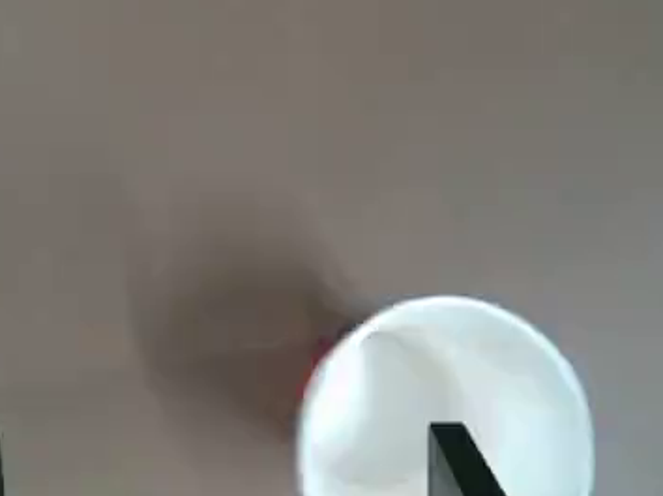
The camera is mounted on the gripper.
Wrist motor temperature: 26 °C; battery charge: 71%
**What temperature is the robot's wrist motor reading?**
The wrist motor temperature reads 26 °C.

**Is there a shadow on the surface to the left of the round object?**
Yes, there is

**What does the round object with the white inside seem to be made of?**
Paper or plastic

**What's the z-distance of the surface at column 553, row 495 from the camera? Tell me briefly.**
I'd say 23.6 cm.

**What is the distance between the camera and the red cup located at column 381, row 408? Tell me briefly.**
Roughly 26.5 cm.

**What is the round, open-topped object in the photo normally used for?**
Holding drinks

